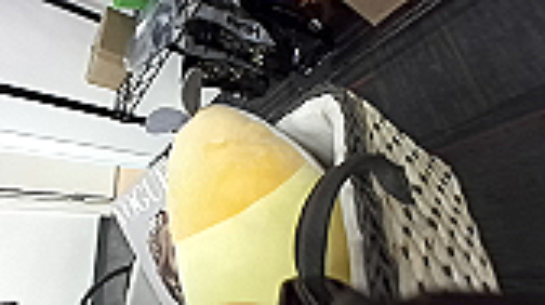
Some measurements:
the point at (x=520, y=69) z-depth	59 centimeters.
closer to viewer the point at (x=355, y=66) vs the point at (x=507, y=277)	The point at (x=507, y=277).
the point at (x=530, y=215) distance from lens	54 centimeters.
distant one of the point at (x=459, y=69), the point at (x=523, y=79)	The point at (x=459, y=69).
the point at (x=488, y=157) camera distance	60 centimeters.
